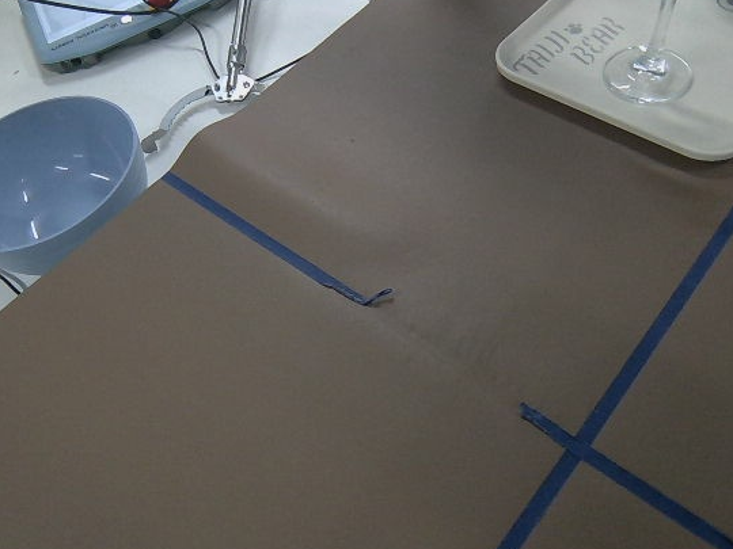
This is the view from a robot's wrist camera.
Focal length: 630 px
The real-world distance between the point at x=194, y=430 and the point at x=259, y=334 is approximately 0.079 m.
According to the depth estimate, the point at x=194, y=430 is 0.413 m from the camera.
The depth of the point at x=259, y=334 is 0.448 m.
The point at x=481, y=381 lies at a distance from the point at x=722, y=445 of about 0.141 m.
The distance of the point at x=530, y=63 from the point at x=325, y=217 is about 0.236 m.
